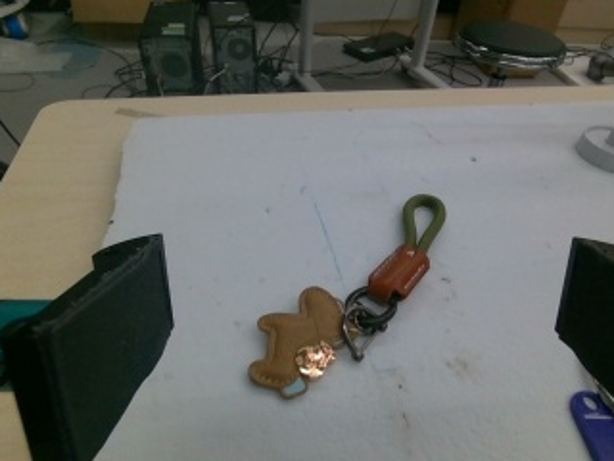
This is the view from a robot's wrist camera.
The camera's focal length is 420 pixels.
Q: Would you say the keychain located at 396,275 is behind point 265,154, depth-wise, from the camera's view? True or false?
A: false
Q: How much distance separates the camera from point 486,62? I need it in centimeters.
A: 115.4cm.
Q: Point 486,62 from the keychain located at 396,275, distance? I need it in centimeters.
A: Looks like 115.1cm.
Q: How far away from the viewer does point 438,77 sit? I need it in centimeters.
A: Maybe 195.7cm.
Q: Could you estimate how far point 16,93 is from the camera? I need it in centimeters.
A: Roughly 180.9cm from the viewpoint.
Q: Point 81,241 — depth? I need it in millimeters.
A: It's 274mm away.
